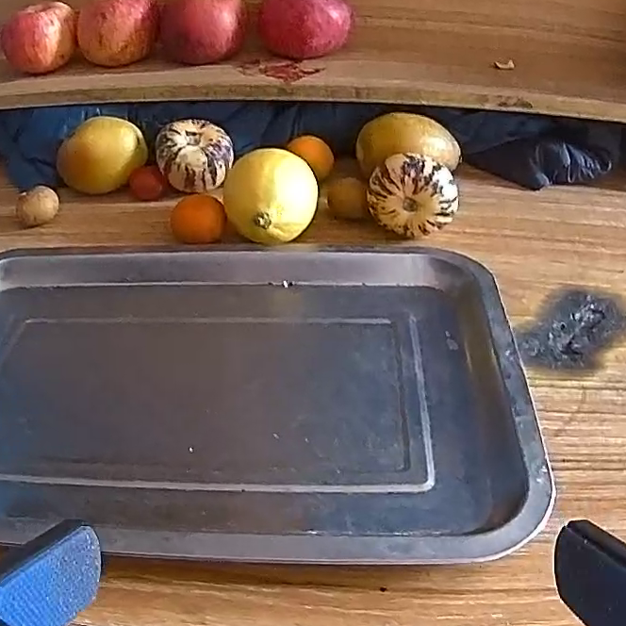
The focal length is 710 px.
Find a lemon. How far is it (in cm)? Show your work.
Position in the image: (269, 185)
Opposite edges: (223, 196), (318, 196)
Size in the image = 318 - 223 = 95 px
True size ≈ 5.5 cm
Depth = focal length · true size / size in the image = 710 · 5.5 / 95 = 41.1 cm
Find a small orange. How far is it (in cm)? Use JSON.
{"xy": [195, 215], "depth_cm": 40.9}
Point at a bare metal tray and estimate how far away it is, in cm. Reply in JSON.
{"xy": [201, 403], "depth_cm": 31.5}
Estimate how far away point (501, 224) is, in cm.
43.9
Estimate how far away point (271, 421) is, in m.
0.31
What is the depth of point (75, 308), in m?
0.37
